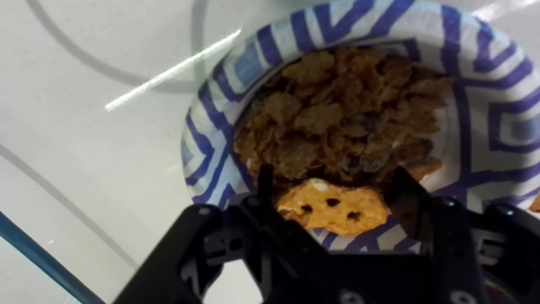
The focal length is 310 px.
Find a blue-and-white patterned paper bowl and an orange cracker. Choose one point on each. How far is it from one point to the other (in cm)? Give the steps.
Blue-and-white patterned paper bowl: at (202, 135), depth: about 12.7 cm
Orange cracker: at (337, 211), depth: about 15.6 cm
Offset across the image: about 7.1 cm
Depth offset = 15.6 - 12.7 = 2.9 cm
Total distance = sqrt(offset across the image^2 + depth offset^2) = sqrt(7.1^2 + 2.9^2) = 7.7 cm
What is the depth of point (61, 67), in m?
0.16
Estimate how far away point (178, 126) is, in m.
0.18
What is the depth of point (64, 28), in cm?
14.8
